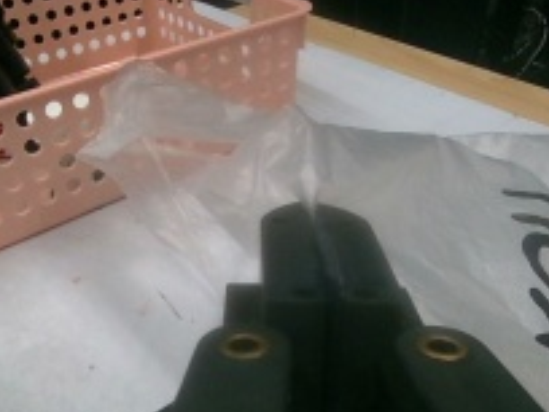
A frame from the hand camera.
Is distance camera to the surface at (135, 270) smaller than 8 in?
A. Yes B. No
B
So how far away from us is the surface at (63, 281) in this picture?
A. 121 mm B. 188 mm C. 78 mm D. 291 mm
D
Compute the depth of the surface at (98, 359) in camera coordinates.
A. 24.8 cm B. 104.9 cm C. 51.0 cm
A
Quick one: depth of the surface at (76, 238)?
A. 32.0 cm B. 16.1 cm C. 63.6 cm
A
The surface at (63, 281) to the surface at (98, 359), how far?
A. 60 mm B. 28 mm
A
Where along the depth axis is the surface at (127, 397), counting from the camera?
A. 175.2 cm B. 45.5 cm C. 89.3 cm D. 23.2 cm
D
